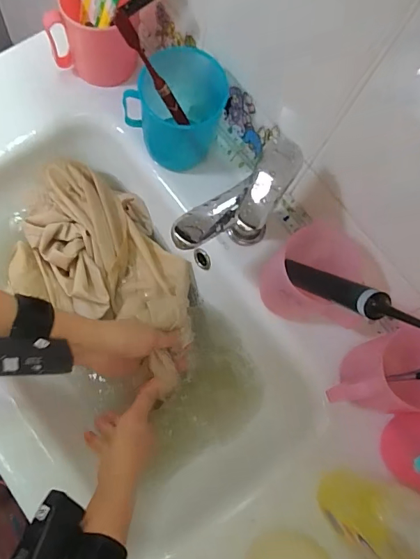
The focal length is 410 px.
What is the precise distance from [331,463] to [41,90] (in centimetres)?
60.9

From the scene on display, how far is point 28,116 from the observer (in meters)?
0.578

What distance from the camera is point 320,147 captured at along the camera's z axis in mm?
478

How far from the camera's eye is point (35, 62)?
568 millimetres

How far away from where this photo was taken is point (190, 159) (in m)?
0.555

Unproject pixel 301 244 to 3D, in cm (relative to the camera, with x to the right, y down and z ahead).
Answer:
(10.4, -3.7, 51.9)

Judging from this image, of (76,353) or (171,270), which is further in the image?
(171,270)

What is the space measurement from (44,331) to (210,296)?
0.284 metres

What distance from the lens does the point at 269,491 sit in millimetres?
473

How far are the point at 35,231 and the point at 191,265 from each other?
21.8 cm

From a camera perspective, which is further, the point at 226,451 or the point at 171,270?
the point at 171,270

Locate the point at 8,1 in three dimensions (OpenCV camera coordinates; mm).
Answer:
(-666, -897, 1390)

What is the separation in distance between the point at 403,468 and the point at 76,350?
374 millimetres

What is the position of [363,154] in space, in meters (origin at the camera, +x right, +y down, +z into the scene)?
(0.142, -0.115, 0.437)

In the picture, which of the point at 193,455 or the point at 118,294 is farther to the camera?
the point at 118,294

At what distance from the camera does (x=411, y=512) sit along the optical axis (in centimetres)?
36.6

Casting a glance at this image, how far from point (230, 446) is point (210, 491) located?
2.52 inches

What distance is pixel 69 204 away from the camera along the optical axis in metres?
0.564

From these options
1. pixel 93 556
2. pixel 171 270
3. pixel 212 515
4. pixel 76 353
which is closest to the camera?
pixel 93 556

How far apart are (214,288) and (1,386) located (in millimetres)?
311

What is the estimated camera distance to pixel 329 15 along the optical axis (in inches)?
16.67

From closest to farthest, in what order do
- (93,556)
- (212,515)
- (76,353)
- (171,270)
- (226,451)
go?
(93,556)
(76,353)
(212,515)
(226,451)
(171,270)

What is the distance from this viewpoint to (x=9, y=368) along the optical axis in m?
0.320
